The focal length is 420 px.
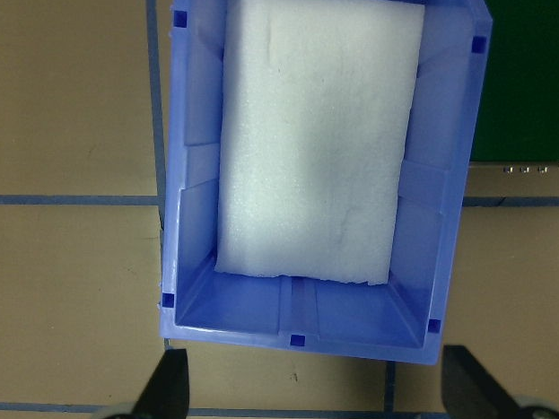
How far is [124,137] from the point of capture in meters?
0.417

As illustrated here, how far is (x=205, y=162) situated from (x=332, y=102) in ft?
0.419

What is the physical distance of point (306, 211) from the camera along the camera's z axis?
1.276ft

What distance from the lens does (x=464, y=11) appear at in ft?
0.912

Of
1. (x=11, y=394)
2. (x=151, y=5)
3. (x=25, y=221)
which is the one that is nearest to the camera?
(x=151, y=5)

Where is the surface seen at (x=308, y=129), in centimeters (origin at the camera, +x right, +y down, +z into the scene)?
(2.6, -7.3, 37.8)

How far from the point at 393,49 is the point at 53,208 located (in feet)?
1.207

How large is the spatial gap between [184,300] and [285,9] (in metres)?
0.260

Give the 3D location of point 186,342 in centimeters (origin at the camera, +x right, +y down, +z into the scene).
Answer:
(-10.1, 14.4, 45.1)

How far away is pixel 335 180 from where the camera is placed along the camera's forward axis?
38.4 cm

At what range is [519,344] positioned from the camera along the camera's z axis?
440 mm

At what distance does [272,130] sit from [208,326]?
0.180m

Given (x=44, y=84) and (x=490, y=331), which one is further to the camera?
(x=490, y=331)

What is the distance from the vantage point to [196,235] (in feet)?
1.104

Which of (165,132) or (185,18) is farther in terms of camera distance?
(165,132)

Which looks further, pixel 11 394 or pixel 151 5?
pixel 11 394

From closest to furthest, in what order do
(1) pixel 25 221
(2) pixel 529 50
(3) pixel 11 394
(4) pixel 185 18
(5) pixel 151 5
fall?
(4) pixel 185 18
(2) pixel 529 50
(5) pixel 151 5
(1) pixel 25 221
(3) pixel 11 394

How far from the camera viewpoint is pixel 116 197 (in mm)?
427

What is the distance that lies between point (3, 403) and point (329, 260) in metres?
0.407

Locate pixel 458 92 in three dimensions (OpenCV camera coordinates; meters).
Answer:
(0.119, -0.077, 0.276)

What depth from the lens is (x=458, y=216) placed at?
280 mm

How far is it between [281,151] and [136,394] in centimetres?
31.5

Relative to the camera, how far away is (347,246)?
1.292 feet
